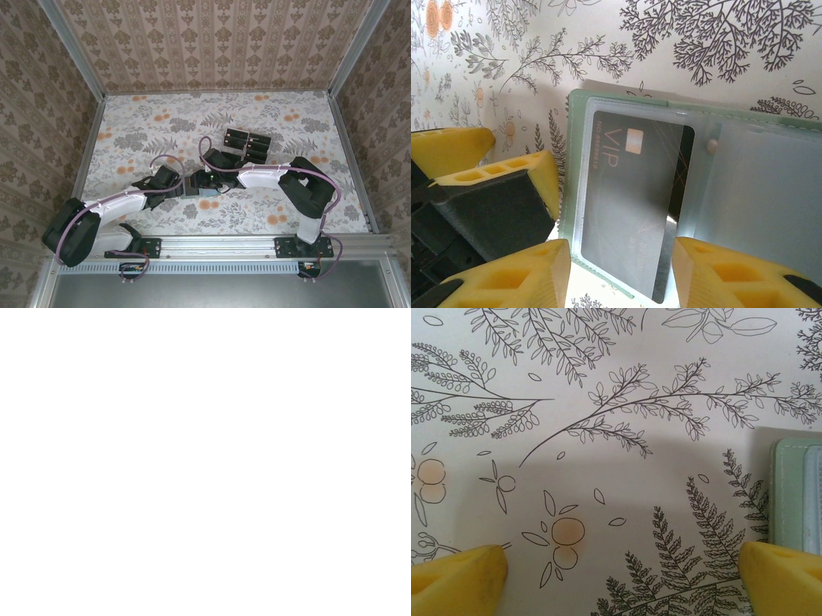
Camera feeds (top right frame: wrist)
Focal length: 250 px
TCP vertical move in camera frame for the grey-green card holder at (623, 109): up
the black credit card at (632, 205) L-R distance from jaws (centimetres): 0.6 right
